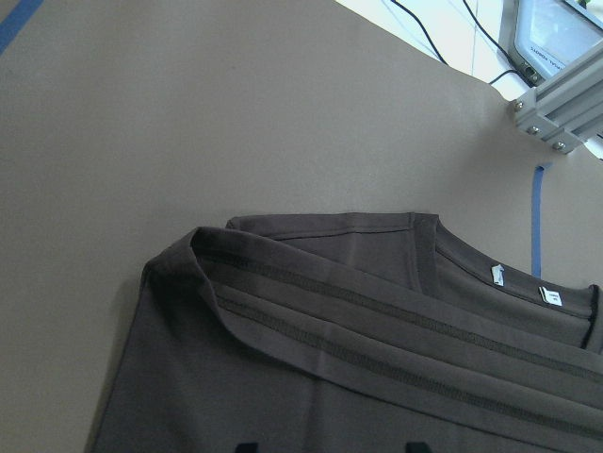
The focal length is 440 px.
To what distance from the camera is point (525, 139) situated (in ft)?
1.332

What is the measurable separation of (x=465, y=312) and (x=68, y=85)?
29.2 cm

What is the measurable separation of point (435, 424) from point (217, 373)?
0.141 meters

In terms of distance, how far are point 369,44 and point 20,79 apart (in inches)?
10.06

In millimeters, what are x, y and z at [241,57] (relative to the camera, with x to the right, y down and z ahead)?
(-42, -120, 305)

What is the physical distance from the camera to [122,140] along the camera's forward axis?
0.821 feet

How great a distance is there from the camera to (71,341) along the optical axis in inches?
8.14

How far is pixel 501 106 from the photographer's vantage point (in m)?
0.406

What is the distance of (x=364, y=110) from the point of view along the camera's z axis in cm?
33.6

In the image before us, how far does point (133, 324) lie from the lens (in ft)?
0.722

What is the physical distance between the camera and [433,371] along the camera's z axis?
11.13 inches

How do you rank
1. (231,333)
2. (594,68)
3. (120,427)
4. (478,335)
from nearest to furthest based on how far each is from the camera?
(120,427), (231,333), (478,335), (594,68)

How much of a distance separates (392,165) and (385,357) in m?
0.140

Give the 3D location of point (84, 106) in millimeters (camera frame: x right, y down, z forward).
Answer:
(-123, -69, 248)

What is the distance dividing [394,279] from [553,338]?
0.147m

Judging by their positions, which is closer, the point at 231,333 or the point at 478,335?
the point at 231,333

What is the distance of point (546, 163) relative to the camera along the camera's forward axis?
1.337ft

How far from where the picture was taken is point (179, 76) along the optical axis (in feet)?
0.916

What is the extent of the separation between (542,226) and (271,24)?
27.8cm

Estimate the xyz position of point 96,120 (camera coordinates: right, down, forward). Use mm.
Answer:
(-116, -61, 248)

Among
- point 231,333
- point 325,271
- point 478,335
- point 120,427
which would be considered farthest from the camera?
point 478,335

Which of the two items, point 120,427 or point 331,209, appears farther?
point 331,209

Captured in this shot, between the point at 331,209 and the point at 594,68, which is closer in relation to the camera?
the point at 331,209
